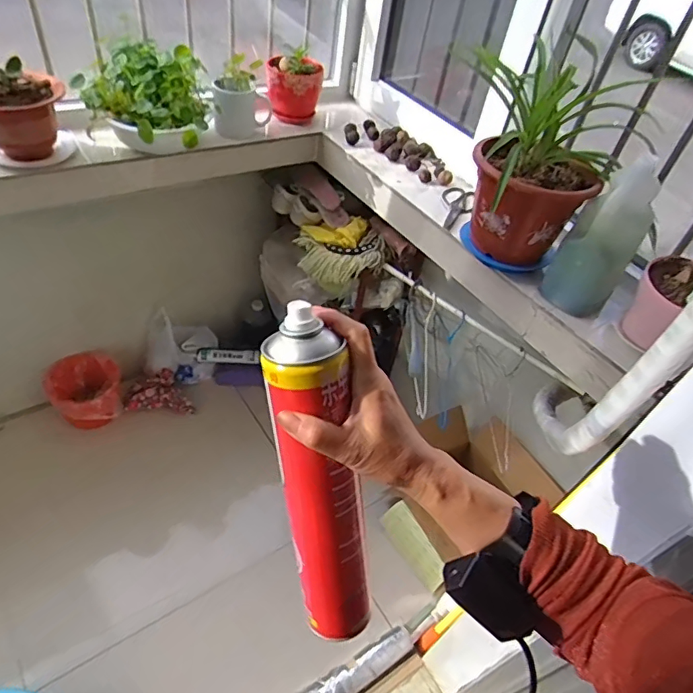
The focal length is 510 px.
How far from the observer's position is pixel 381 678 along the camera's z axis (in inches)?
47.91

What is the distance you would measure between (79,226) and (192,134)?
3.294 ft

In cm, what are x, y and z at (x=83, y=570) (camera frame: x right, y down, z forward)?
(-106.3, 90.3, 206.8)

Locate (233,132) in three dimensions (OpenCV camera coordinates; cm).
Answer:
(-27.5, -52.1, 125.0)

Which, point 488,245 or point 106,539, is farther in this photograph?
point 106,539

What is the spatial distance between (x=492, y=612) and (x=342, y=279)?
1.060 meters

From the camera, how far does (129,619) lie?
2.132 metres

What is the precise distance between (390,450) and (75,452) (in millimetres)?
2031

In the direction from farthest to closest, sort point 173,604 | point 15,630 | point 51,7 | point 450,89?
point 173,604 → point 15,630 → point 450,89 → point 51,7

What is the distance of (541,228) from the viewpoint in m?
0.896

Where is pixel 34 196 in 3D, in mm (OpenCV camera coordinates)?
(-1060, -509, 1742)

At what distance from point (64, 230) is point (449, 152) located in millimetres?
1388

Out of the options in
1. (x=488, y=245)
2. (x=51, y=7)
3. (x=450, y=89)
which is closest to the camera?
(x=488, y=245)

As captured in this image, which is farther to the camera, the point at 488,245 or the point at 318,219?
the point at 318,219

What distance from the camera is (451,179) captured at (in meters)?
1.192

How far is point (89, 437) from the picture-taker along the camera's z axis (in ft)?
6.682

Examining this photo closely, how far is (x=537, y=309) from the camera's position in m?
0.943

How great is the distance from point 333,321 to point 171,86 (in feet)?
3.008

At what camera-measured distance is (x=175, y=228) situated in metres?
1.887

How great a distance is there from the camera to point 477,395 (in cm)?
140.3

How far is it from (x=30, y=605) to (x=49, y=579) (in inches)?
4.11

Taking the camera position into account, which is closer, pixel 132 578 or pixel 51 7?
pixel 51 7

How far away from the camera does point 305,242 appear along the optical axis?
1.406m
